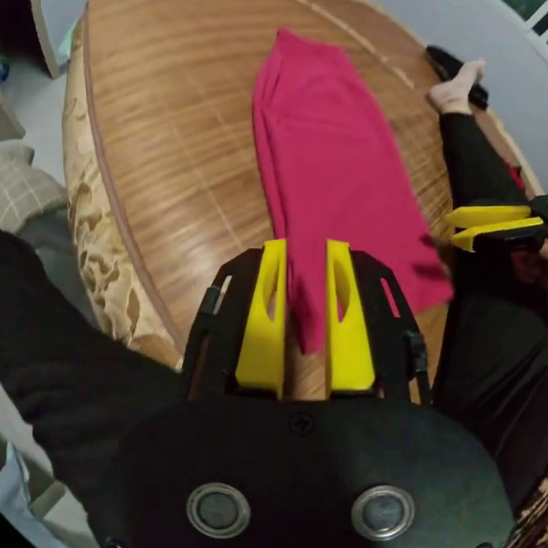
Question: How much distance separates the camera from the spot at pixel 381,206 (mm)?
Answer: 335 mm

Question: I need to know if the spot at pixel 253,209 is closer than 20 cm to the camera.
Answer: no

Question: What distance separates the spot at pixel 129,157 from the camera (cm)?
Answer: 26.3 cm

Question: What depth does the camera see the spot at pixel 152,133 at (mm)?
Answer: 277 mm

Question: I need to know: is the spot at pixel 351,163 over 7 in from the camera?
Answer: yes

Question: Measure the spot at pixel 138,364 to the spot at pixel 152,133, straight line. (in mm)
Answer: 316 mm

